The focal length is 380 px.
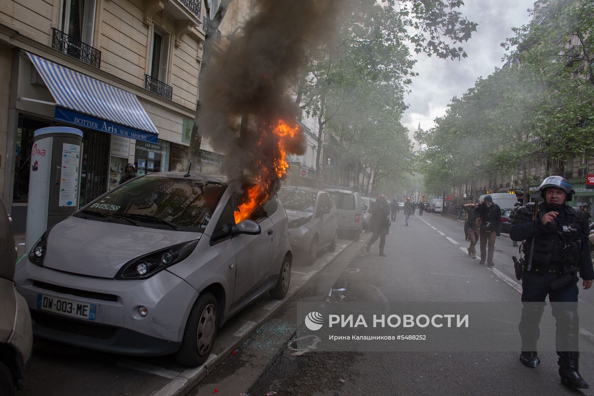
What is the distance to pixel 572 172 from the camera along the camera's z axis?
30.1 m

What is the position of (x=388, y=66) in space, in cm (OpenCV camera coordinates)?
(357, -517, 1492)

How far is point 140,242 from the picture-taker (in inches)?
125

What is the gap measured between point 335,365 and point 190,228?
1.86 meters

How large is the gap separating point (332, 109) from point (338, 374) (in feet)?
60.1

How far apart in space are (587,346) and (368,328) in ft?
7.97

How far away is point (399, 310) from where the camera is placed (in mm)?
5348

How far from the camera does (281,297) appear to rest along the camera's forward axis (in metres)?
5.30

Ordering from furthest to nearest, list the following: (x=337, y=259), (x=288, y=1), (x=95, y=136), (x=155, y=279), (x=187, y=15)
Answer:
(x=187, y=15) → (x=95, y=136) → (x=337, y=259) → (x=288, y=1) → (x=155, y=279)

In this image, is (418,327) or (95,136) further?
(95,136)

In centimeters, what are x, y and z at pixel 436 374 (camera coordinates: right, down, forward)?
(126, 160, 344)

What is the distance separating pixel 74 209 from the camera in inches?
206

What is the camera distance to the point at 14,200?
9.27 m

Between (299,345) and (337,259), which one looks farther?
(337,259)

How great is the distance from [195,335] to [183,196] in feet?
4.96

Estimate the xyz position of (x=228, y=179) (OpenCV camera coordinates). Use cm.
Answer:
(-81, -22, 451)

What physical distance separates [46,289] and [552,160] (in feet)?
119

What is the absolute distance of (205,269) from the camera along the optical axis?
3.29 metres

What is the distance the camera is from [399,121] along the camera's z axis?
114ft

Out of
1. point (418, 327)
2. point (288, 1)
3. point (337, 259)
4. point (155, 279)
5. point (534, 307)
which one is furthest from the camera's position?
point (337, 259)

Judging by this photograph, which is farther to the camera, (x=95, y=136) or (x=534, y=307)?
(x=95, y=136)

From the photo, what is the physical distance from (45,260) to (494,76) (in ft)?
104

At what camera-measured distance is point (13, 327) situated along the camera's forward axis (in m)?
1.98
